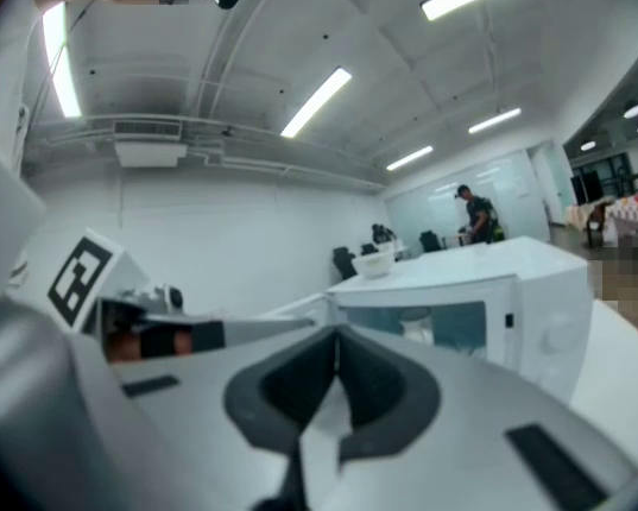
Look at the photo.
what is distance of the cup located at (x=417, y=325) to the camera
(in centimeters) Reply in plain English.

Measured from the camera, the cup located at (x=417, y=325) is 34 cm away.

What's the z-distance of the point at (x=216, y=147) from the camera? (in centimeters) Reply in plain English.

The estimated depth of the point at (x=216, y=147) from the camera is 225 cm.

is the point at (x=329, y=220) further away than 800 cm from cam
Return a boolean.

False

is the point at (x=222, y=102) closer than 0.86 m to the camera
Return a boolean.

False

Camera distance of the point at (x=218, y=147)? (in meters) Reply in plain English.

In this image, the depth of the point at (x=218, y=147) is roughly 2.26 m.

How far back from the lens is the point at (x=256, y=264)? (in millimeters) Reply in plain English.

Looking through the camera, the point at (x=256, y=264) is about 3072 mm away.

